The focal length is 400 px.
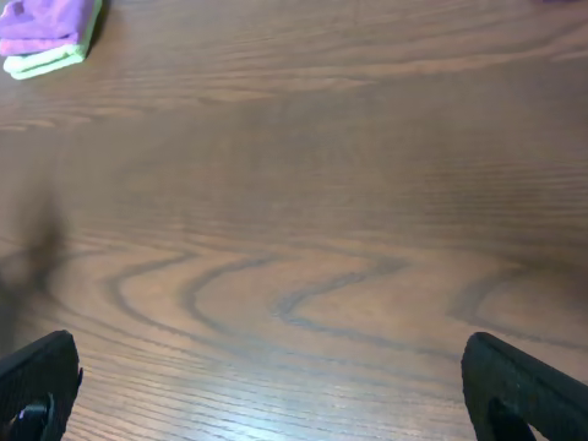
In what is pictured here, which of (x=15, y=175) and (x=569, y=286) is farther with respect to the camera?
(x=15, y=175)

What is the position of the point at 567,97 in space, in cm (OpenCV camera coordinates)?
(21.5, -9.7, 32.7)

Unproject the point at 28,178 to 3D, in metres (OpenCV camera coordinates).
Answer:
(-0.360, -0.057, 0.511)

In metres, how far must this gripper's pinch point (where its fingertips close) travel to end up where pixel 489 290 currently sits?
0.25

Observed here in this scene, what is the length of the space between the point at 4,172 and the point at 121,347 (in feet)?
1.16

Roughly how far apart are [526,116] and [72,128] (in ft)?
1.73

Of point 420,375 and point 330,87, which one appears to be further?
point 330,87

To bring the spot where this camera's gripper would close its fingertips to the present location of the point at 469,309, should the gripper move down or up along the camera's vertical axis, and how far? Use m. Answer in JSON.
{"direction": "down", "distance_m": 0.029}

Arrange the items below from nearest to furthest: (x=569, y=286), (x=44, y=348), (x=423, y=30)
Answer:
1. (x=44, y=348)
2. (x=569, y=286)
3. (x=423, y=30)

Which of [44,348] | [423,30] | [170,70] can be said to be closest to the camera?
[44,348]

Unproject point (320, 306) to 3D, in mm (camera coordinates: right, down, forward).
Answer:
(21, 70, 326)

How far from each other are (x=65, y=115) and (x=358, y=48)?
16.07 inches

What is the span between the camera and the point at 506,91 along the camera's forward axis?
34.5cm

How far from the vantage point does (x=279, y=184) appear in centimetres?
38.2

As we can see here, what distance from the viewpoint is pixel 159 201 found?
1.383ft

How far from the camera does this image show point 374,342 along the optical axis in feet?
0.99

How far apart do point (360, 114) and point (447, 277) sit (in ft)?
0.56

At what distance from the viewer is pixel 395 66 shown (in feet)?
1.28

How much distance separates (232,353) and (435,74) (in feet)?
1.01

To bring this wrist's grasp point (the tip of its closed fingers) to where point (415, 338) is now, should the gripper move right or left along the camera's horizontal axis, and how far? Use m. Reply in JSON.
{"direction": "right", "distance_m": 0.095}

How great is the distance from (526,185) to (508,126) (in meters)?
0.05

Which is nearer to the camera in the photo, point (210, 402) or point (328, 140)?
point (210, 402)

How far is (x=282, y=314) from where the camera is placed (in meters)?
0.33

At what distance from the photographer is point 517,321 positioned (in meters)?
0.28

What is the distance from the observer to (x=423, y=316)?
11.81 inches

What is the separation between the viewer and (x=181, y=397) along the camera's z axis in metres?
0.33

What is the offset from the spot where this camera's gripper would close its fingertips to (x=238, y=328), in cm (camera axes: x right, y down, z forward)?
(-4.1, 5.9, 24.6)
